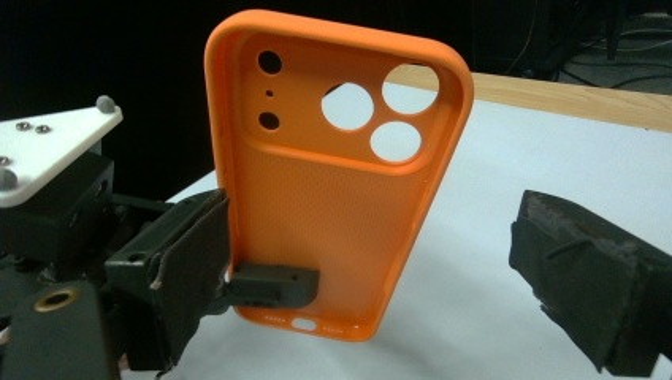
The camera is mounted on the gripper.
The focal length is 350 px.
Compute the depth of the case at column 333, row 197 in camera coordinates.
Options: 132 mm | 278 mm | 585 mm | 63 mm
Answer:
132 mm
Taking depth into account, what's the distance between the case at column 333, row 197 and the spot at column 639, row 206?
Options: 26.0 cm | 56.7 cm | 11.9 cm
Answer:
26.0 cm
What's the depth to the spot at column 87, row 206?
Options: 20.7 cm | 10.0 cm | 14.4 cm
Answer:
14.4 cm
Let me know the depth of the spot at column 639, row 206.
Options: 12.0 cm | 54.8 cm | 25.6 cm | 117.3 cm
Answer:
25.6 cm
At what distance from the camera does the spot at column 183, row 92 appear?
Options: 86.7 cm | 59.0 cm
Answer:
86.7 cm
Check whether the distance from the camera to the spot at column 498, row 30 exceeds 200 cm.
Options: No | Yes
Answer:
No
